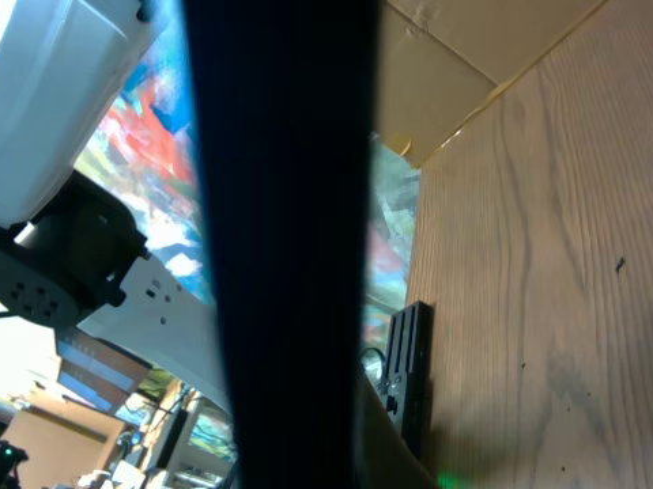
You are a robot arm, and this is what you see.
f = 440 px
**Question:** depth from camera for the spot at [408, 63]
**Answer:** 28.5in.

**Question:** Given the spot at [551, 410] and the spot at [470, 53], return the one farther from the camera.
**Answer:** The spot at [470, 53].

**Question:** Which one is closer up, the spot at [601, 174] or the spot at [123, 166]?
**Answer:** The spot at [601, 174].

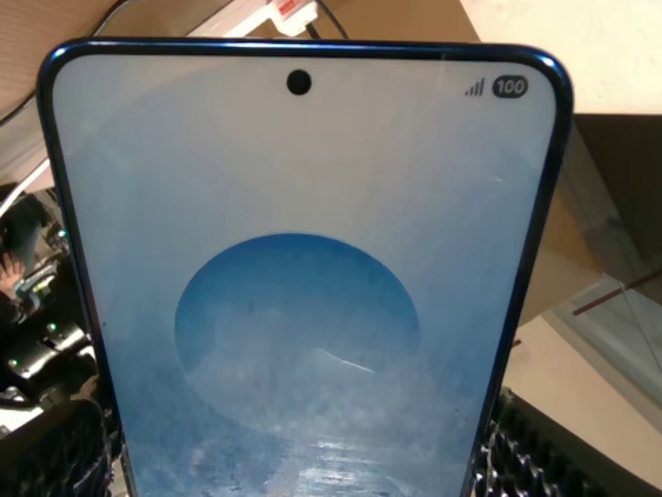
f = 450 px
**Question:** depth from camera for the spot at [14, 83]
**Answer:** 13.1in.

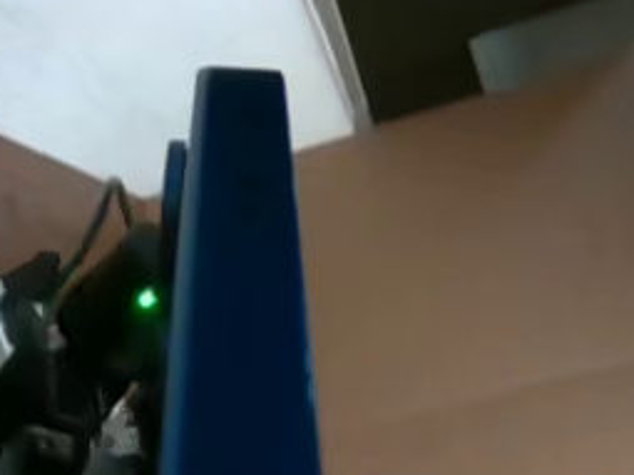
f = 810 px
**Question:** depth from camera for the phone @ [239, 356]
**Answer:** 2.9in.

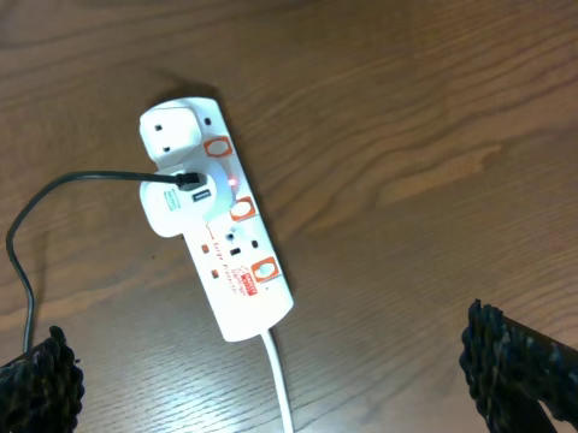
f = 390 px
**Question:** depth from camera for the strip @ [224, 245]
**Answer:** 12.5in.

